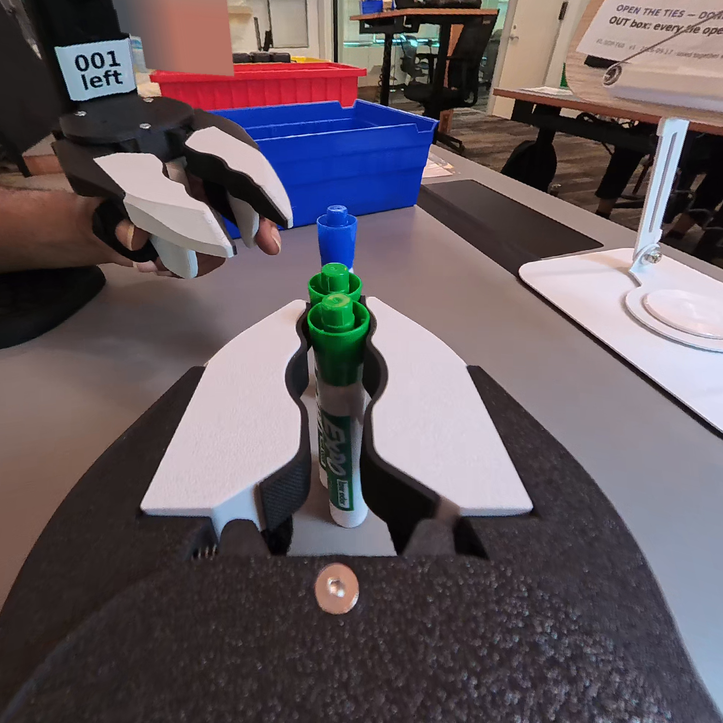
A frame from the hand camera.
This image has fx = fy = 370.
checking depth order, pixel (x=570, y=188) or pixel (x=604, y=379) nearer the camera?
Answer:
pixel (x=604, y=379)
Let me know the depth of pixel (x=641, y=196). Answer in centimeters. Leave out the unit.
Answer:
263.0
By what amount is pixel (x=475, y=92) deeper than pixel (x=102, y=155) in centimeters? Leave out the unit.
Answer:
290.6
Let me know the depth of pixel (x=355, y=472). Answer in centimeters. Leave out the unit.
Answer:
15.3
distance from camera to pixel (x=49, y=362) in centimeters? Leave out the unit.
Answer:
25.2
